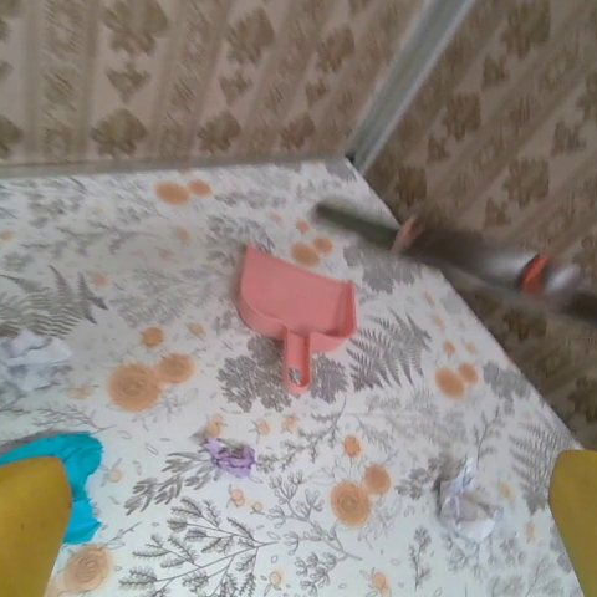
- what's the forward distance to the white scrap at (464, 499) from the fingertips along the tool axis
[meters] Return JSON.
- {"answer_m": 0.266}
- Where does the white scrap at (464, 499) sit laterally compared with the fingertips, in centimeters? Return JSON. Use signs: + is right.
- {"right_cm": 15.6}
